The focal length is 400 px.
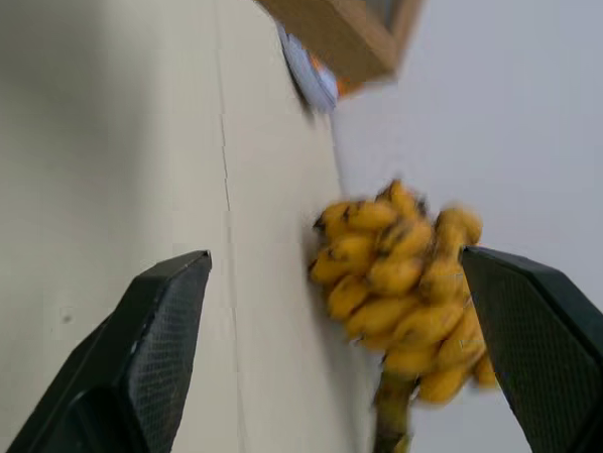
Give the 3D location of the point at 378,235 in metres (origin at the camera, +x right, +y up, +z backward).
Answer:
(0.075, -0.009, -0.384)

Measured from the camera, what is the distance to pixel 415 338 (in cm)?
36.4

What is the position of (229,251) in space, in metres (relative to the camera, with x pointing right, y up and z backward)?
(-0.048, -0.017, -0.264)

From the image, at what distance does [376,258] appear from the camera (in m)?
0.379

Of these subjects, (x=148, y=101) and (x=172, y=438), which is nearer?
(x=172, y=438)

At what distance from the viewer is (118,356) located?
0.194 feet

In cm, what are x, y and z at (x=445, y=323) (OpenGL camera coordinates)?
(13.0, -8.8, -35.9)

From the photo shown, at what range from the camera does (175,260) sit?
9.2 centimetres

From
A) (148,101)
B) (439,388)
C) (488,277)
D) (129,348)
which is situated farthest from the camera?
(439,388)

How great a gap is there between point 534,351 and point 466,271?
0.033 metres

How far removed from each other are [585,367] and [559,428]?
0.014 m

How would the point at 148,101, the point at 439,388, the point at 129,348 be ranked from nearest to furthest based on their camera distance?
1. the point at 129,348
2. the point at 148,101
3. the point at 439,388

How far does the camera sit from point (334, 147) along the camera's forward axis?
0.702m

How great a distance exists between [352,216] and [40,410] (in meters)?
0.346

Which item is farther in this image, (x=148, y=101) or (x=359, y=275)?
(x=359, y=275)

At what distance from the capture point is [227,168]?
0.952 ft

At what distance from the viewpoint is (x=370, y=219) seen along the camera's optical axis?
15.09 inches

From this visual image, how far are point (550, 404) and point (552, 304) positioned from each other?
1.7 centimetres

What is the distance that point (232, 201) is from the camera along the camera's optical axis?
0.943 ft

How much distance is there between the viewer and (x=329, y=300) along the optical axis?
0.403 m

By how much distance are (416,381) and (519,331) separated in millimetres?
357

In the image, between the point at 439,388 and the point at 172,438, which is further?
the point at 439,388

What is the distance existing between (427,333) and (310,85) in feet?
1.114
